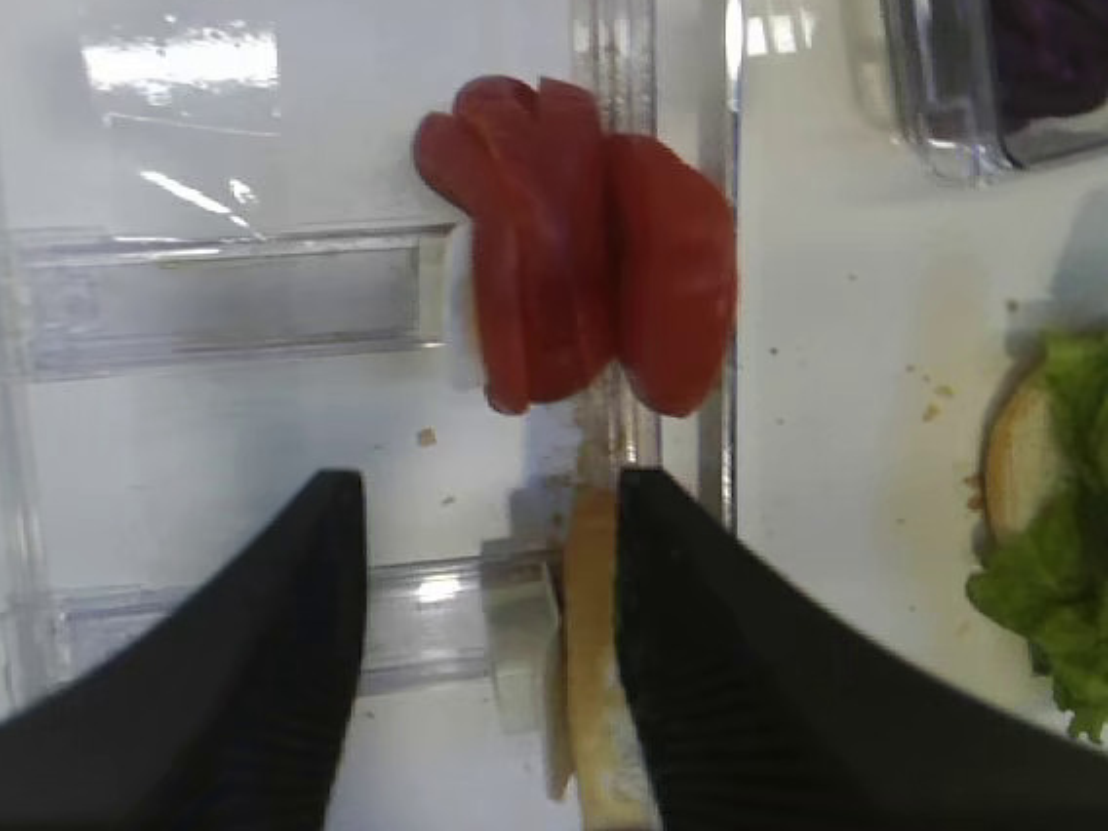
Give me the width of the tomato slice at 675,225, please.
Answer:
2.6 cm, roughly.
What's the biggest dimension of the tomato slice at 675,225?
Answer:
Around 5.8 cm long.
